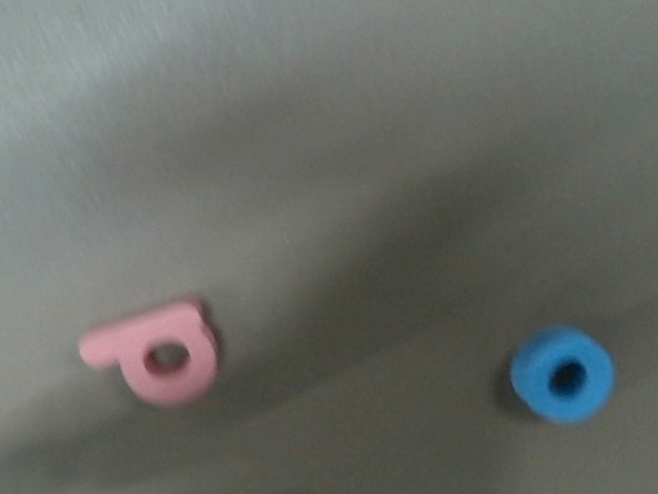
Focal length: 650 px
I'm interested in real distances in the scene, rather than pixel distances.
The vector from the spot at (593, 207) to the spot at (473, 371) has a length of 5.5 centimeters.
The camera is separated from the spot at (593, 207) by 18.2 centimeters.
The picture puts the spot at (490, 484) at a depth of 19.5 centimeters.
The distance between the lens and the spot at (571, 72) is 17.3 centimeters.
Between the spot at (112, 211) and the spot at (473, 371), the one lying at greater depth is the spot at (473, 371).
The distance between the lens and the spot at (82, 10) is 15.0 centimeters.
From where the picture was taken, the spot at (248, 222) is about 16.7 centimeters away.
